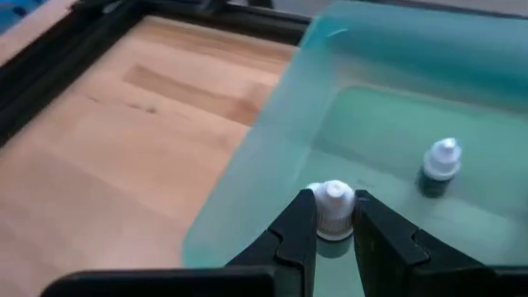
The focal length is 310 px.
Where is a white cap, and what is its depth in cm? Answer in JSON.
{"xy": [441, 159], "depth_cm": 16.2}
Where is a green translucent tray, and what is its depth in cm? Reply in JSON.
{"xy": [407, 77], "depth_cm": 24.5}
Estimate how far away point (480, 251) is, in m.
0.173
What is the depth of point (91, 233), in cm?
22.0
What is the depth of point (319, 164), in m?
0.219
